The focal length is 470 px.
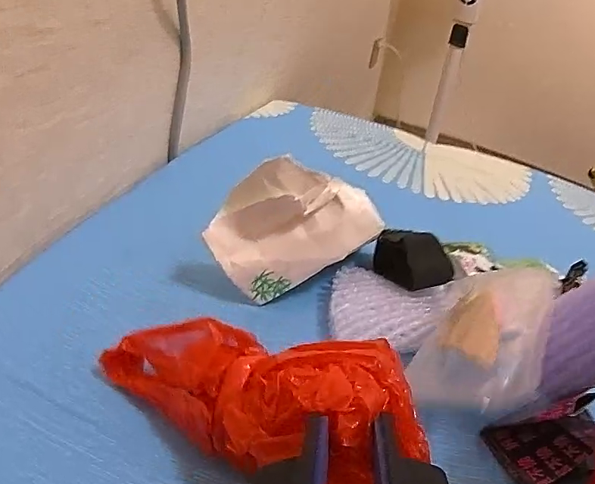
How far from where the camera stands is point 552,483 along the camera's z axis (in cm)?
16.4

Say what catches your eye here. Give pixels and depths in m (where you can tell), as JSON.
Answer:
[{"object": "blue cloth", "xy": [11, 460], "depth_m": 0.150}, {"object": "clear plastic bag", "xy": [484, 345]}, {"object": "dark wrapper", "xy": [542, 456], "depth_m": 0.175}, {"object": "crumpled red plastic bag", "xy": [231, 390], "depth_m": 0.155}, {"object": "white paper bag", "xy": [288, 236], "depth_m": 0.247}]

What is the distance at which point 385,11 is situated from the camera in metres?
1.185

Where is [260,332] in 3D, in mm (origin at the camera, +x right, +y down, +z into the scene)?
(-19, 46, 240)

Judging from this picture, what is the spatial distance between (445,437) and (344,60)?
2.797 ft

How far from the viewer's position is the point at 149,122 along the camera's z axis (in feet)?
1.137

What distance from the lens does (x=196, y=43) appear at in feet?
1.203

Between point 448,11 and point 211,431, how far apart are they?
1501 mm

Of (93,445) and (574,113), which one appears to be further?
(574,113)

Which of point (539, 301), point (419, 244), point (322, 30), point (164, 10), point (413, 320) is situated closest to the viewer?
point (539, 301)

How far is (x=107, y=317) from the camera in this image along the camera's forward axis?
228mm

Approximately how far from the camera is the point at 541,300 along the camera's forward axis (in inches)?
7.63

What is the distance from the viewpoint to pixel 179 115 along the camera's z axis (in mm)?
380

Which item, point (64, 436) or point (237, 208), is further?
point (237, 208)

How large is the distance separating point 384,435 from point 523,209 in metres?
0.399

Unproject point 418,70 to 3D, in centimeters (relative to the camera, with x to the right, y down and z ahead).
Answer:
(38.1, -57.6, 143.2)

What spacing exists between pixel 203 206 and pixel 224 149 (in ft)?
0.342

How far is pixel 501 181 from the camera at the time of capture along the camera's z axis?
18.83 inches
